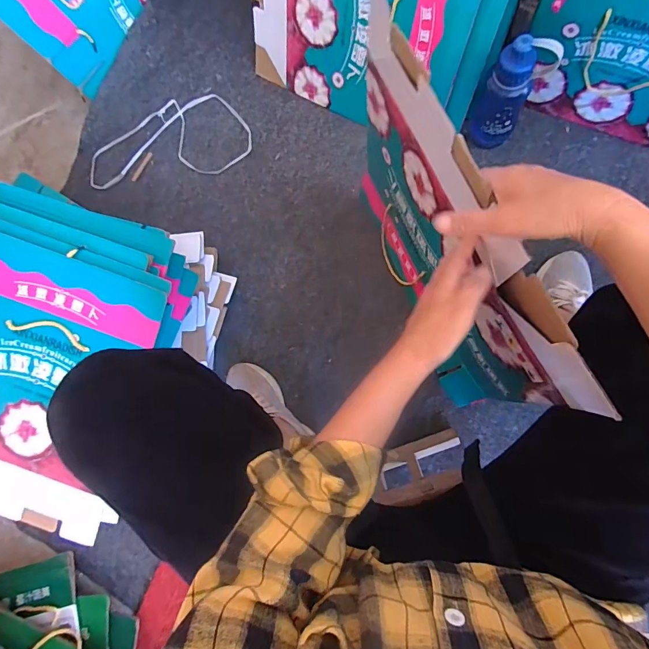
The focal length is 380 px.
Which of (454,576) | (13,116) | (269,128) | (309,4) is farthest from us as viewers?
(13,116)

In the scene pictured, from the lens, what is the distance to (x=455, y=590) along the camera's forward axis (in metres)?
0.259

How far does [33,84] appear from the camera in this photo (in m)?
1.059

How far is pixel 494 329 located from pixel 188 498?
0.377m

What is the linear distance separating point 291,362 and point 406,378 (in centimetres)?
48.8

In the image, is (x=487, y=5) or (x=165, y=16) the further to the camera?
(x=165, y=16)

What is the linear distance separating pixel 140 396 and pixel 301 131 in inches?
28.19

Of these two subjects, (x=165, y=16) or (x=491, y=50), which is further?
(x=165, y=16)

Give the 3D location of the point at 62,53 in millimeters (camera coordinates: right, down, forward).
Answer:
(-561, -583, 844)

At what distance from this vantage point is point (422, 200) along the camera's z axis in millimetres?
505

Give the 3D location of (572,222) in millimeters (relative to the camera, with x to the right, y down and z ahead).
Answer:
(175, -72, 262)

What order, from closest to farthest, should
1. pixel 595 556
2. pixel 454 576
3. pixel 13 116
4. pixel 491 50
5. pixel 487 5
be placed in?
1. pixel 454 576
2. pixel 595 556
3. pixel 487 5
4. pixel 491 50
5. pixel 13 116

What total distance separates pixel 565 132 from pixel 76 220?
0.949m

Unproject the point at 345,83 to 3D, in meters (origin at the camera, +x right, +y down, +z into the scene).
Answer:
(0.045, -0.502, 0.795)

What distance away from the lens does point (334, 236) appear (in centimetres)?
81.8

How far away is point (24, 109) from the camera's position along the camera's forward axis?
1.071 metres

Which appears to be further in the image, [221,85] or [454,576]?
[221,85]

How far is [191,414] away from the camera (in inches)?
15.68

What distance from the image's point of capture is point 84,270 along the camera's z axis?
2.044ft

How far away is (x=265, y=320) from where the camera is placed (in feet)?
2.674

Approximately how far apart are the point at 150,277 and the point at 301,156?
0.438m

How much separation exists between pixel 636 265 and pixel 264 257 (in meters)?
0.687

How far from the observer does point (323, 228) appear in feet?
2.705
